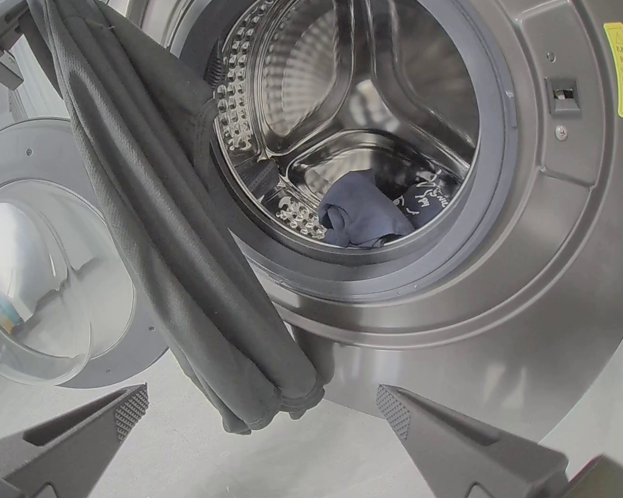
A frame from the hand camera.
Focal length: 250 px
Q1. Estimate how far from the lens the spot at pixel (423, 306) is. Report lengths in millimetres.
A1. 230 millimetres

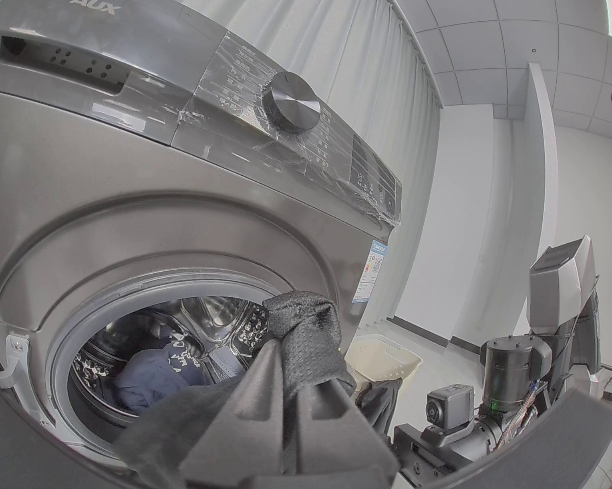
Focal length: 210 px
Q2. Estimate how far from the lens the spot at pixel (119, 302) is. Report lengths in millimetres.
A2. 127 millimetres

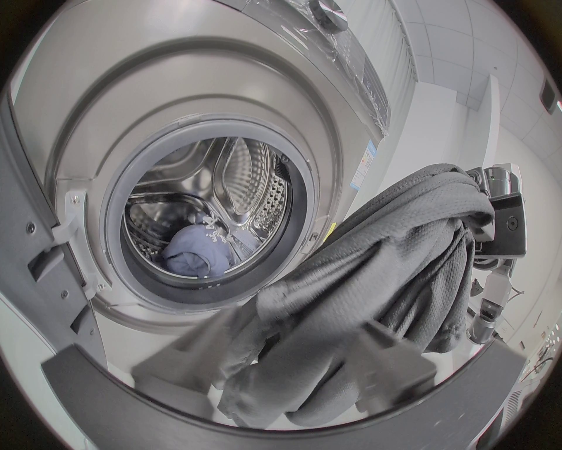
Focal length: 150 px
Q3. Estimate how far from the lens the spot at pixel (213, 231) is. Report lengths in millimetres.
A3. 504 millimetres

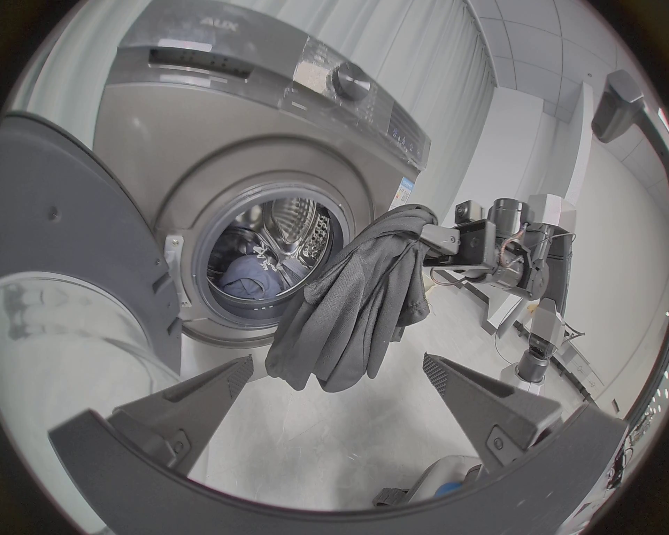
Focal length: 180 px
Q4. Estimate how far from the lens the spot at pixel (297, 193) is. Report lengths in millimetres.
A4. 269 millimetres

